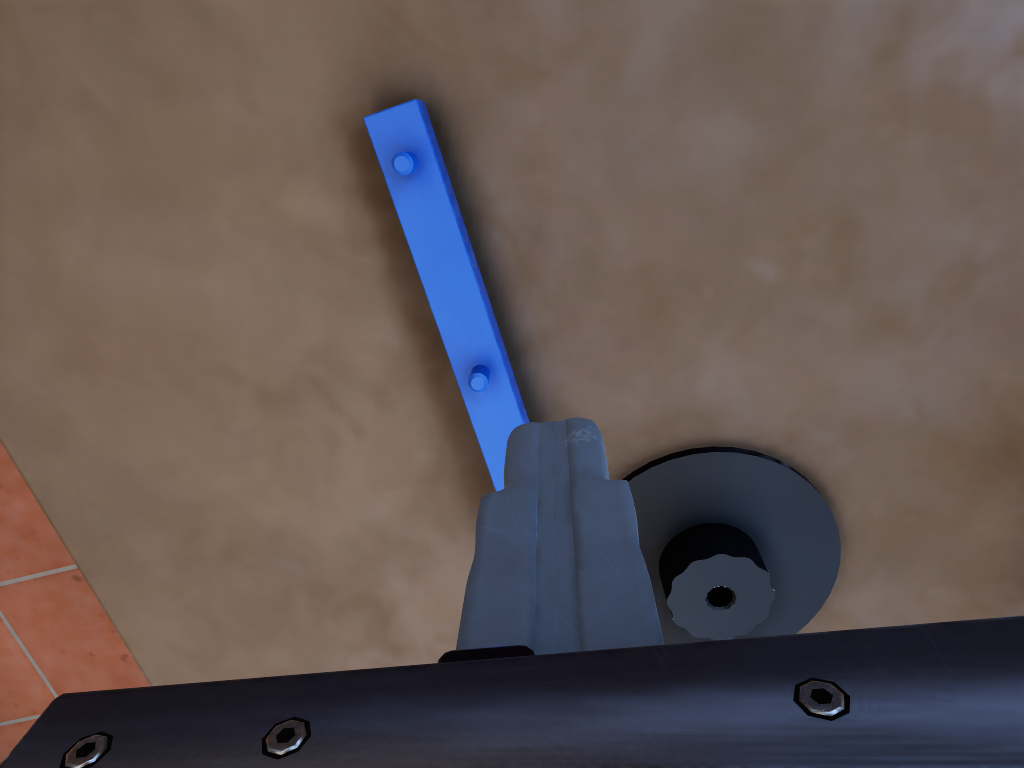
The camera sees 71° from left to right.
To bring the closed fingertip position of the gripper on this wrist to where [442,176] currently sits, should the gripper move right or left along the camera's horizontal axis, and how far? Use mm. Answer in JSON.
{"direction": "left", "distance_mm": 30}

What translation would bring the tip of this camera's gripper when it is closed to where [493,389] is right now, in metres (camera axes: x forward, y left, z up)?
(0.057, 0.016, 0.015)

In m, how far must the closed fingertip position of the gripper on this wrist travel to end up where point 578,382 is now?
0.076

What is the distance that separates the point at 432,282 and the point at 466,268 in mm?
11

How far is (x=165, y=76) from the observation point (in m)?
0.205

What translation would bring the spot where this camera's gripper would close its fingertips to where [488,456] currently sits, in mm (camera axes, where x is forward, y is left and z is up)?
(65, 18, -6)

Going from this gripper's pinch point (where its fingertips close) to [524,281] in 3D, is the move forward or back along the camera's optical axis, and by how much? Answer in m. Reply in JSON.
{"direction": "forward", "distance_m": 0.061}

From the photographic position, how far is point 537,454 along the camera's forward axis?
0.143 metres

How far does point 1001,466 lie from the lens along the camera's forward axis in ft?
0.791

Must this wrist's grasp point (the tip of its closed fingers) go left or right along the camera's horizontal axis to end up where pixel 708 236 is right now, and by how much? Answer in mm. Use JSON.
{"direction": "right", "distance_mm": 49}

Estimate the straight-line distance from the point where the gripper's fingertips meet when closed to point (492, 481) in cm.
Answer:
7.2

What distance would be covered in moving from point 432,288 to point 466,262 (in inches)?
0.51

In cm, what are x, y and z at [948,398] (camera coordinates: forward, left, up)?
(23.3, -14.3, -0.5)

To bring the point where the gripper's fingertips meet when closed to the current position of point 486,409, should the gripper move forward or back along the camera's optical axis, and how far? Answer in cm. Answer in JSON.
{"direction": "forward", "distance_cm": 6.0}

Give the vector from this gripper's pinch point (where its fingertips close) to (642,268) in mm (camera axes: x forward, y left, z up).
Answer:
(58, -30, 53)

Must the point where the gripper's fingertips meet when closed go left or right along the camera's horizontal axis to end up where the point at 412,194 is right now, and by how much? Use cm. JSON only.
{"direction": "left", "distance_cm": 3.9}

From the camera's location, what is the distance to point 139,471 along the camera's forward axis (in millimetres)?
256

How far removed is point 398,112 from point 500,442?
0.102 m

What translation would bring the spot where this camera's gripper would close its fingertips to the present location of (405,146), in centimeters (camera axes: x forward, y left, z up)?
(3.5, 4.0, 8.3)

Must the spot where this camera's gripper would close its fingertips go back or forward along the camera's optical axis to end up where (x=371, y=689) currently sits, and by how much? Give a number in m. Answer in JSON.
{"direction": "back", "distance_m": 0.089}
